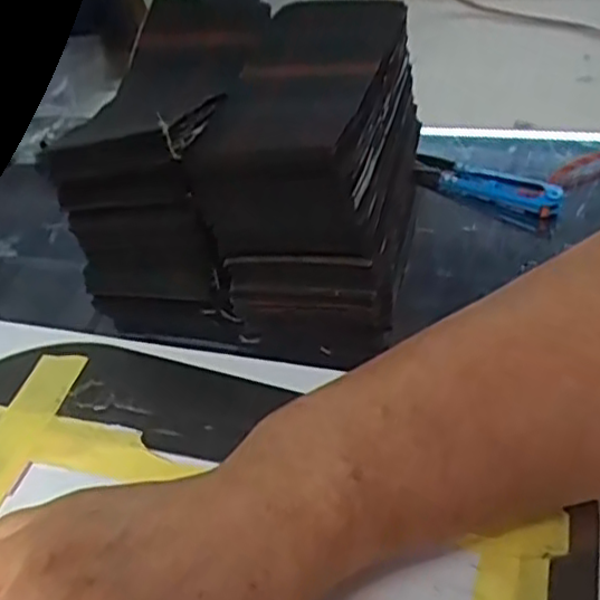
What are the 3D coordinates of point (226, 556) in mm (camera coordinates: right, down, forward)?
(-22, 78, 223)

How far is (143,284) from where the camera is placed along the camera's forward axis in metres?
0.383

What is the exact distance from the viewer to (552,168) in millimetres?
410

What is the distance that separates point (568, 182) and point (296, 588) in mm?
280

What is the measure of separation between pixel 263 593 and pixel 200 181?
179 millimetres

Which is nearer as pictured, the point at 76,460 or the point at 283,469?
the point at 283,469

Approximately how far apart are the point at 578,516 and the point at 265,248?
17.3 cm

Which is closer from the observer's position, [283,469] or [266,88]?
[283,469]

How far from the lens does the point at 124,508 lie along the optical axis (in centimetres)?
24.3

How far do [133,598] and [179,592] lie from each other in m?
0.013

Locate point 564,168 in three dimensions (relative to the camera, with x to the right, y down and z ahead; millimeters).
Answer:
(146, -72, 410)

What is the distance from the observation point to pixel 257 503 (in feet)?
0.776

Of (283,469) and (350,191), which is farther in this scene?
(350,191)

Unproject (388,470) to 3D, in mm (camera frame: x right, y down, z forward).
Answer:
(28, 55, 238)

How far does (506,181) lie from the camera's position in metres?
0.415

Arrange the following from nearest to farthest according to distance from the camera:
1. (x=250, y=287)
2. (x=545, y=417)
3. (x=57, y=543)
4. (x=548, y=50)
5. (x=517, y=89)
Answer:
1. (x=57, y=543)
2. (x=545, y=417)
3. (x=250, y=287)
4. (x=548, y=50)
5. (x=517, y=89)

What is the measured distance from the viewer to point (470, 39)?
0.645 m

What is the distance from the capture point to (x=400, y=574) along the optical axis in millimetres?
262

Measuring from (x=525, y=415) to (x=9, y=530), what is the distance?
181 millimetres

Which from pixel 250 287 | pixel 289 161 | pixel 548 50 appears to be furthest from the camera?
pixel 548 50

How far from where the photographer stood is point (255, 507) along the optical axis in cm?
23.6

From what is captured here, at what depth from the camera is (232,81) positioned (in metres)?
0.370

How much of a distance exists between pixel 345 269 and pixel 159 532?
0.151 meters
